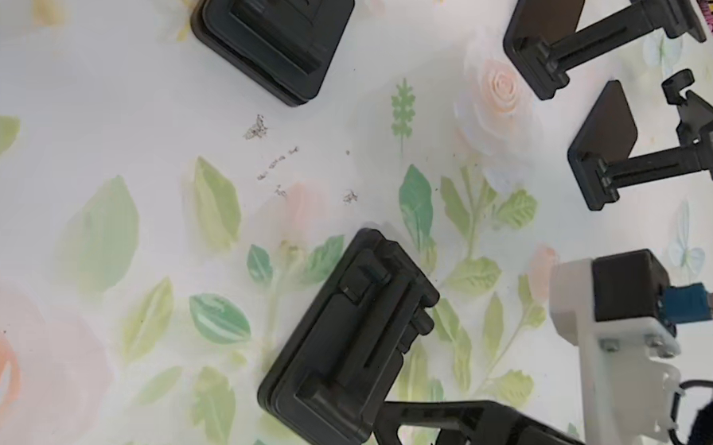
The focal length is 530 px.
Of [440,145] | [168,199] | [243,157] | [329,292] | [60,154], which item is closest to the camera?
[60,154]

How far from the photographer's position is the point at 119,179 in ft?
0.811

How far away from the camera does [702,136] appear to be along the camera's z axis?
414 mm

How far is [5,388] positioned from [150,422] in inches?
2.38

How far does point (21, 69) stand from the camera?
0.224m

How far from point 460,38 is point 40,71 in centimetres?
26.6

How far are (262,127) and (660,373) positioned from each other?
218mm

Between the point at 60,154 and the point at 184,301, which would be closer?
the point at 60,154

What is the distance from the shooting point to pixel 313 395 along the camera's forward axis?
11.28 inches

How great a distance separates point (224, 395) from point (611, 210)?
420 mm

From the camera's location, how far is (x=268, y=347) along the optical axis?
296mm

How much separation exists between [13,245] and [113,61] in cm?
8.3

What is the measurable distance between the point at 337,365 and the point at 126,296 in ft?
0.379

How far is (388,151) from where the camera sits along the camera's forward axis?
34.5 centimetres

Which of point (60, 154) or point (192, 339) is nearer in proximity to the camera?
point (60, 154)

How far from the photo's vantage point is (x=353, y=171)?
32.9 cm

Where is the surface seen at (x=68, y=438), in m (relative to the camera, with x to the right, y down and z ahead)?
(-0.121, 0.085, 0.238)

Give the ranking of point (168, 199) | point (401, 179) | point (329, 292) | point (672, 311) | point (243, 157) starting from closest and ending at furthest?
point (672, 311) → point (168, 199) → point (243, 157) → point (329, 292) → point (401, 179)

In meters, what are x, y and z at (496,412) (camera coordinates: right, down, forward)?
(0.056, 0.070, 0.210)

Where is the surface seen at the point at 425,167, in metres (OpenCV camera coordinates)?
(0.048, -0.036, 0.364)

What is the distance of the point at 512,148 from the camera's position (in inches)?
16.67

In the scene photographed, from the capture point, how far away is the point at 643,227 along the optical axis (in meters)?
0.572

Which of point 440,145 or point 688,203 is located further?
point 688,203
